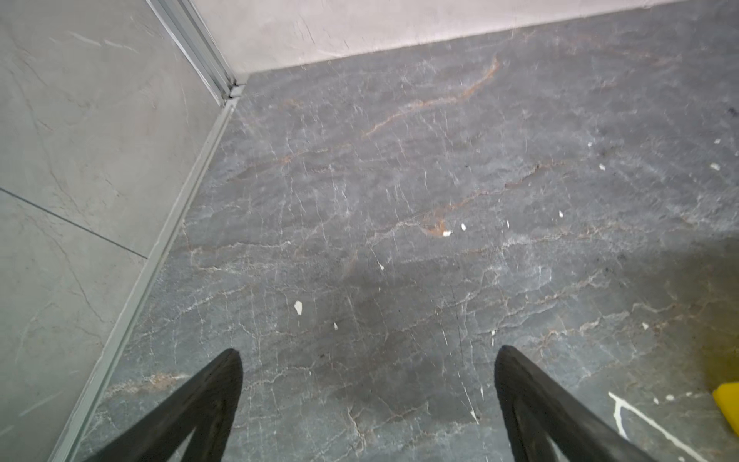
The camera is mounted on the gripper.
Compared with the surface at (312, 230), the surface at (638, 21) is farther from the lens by 5.0cm.
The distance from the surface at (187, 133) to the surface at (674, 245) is 52.5cm.
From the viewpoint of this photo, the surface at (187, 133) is 37.4cm away.
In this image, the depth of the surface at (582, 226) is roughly 19.0cm.
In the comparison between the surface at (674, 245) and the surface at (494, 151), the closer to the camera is the surface at (674, 245).
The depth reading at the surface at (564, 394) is 6.9cm.
